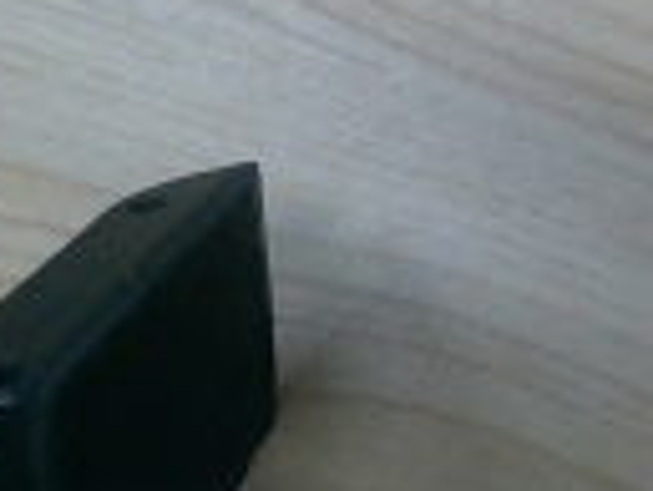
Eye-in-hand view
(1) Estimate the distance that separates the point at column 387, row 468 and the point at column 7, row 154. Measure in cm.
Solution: Roughly 5.4 cm
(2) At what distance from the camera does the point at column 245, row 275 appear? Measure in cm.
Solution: Roughly 8.8 cm
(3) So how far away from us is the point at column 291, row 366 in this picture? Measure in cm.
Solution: Roughly 10.7 cm
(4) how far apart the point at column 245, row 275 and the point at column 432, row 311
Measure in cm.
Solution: Roughly 2.5 cm
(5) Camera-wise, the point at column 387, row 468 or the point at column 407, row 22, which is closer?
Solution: The point at column 387, row 468
